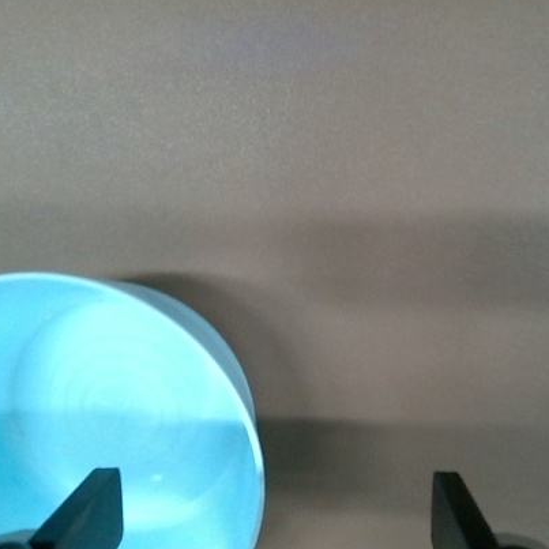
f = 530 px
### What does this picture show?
A light blue round container, like a bowl or cup, sits on a plain greyish-brown surface, with two dark gripper fingers at the bottom edge.

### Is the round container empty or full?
Empty

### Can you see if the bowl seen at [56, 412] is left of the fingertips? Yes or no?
yes

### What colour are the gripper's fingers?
Black

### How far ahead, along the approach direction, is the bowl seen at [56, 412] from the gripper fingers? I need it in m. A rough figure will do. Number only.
0.03

